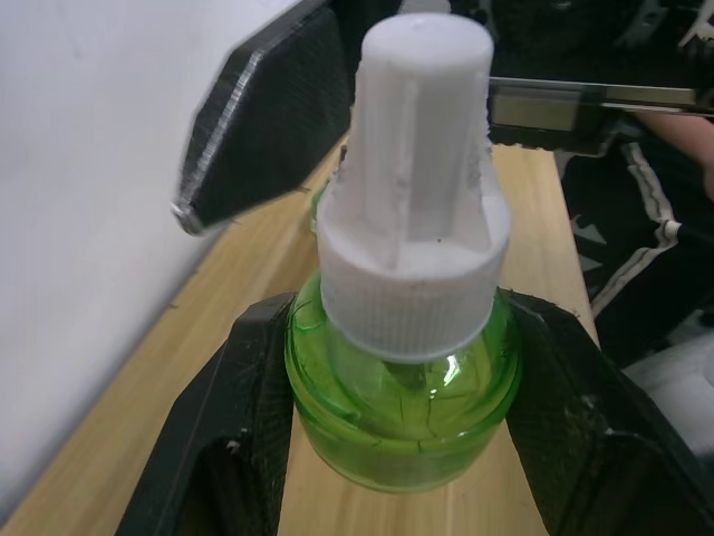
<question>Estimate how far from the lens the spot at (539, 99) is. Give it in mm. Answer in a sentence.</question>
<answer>The distance from the camera to the spot at (539, 99) is 103 mm.</answer>
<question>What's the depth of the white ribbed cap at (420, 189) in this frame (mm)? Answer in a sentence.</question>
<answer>The range from the camera to the white ribbed cap at (420, 189) is 52 mm.</answer>
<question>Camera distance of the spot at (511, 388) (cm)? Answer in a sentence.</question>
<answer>The spot at (511, 388) appears at a camera distance of 7.1 cm.</answer>
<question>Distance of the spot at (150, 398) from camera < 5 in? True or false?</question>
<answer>False.</answer>
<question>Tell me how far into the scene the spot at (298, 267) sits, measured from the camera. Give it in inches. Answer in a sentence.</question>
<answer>The spot at (298, 267) lies at roughly 13.0 in from the camera.</answer>
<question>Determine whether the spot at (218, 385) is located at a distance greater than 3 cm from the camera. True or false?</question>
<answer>True.</answer>
